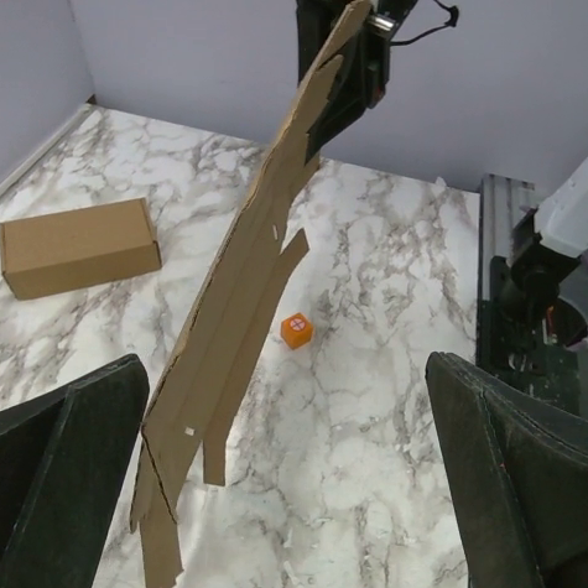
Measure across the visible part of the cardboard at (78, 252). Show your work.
Physical span ~ 10.4 cm
Opposite edges: (70, 211), (85, 286)
Span in pixels = sqrt((85 - 70)**2 + (286 - 211)**2) = 76 px
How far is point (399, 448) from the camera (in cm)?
53.7
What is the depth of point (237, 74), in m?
0.831
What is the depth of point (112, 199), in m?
0.736
